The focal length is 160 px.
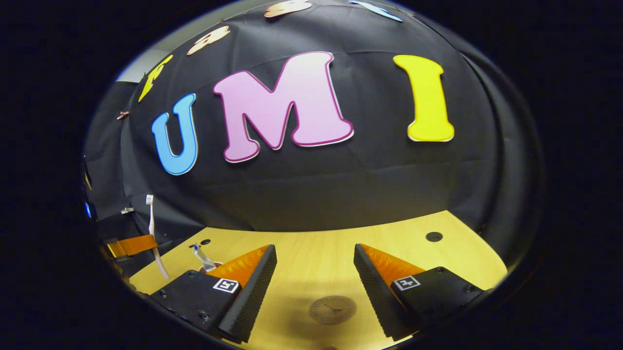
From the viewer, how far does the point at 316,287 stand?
27.2 cm

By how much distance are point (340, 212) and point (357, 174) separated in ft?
0.488

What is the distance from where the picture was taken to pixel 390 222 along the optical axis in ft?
1.545

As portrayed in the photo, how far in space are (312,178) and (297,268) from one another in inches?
11.10

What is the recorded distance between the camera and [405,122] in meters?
0.336

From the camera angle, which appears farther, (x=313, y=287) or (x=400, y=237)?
(x=400, y=237)

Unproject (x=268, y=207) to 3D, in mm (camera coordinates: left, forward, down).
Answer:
(142, 494, 106)

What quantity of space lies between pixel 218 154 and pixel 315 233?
1.437 ft

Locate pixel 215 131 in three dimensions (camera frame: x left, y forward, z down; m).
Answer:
(0.290, 0.389, -0.163)

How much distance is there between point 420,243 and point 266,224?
0.514 metres

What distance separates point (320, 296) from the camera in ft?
0.790

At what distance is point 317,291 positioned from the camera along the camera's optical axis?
25.9 cm

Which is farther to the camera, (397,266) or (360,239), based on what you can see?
(360,239)

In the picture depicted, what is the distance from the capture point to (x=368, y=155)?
38.6cm

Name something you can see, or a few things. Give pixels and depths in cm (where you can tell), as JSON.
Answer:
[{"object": "toothpaste tube", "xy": [201, 256]}, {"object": "round coaster", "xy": [333, 309]}, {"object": "wooden desktop", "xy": [316, 248], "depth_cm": 43.8}]

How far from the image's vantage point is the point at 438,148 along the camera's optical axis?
0.340 meters

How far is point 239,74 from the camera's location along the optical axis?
316 mm

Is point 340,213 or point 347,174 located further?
point 340,213
